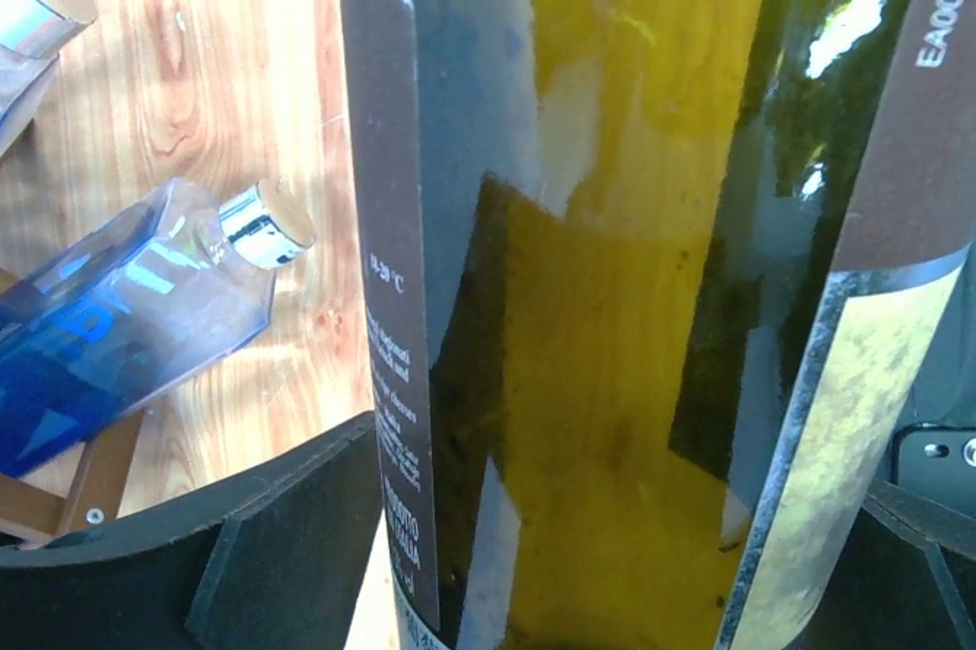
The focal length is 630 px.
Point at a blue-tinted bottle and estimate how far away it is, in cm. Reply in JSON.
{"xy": [146, 302], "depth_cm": 26.2}
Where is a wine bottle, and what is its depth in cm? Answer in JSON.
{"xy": [676, 181], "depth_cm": 5.1}
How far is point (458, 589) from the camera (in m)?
0.078
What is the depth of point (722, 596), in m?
0.072
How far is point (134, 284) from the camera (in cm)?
25.6
